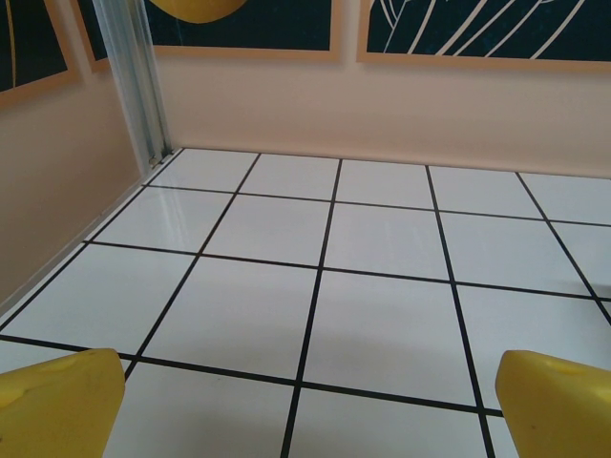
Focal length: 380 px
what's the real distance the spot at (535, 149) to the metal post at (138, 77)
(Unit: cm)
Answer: 48.5 centimeters.
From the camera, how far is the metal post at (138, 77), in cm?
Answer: 45.6 centimeters.
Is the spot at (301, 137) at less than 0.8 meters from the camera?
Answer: Yes.
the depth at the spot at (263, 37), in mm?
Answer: 432 millimeters.
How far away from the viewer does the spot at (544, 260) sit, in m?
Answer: 0.302 meters.
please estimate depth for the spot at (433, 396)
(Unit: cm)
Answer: 20.7 centimeters.
